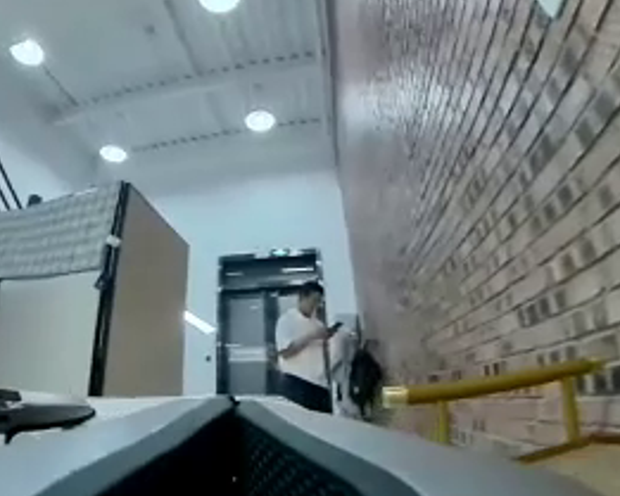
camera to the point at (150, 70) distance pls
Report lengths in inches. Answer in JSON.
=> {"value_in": 212}
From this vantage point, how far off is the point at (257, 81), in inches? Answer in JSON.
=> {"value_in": 227}
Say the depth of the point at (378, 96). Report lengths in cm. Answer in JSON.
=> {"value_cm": 230}
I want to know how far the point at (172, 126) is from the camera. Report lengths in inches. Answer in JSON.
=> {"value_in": 263}
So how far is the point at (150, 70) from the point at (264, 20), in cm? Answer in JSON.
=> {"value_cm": 221}
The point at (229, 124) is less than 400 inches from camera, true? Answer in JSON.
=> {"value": true}
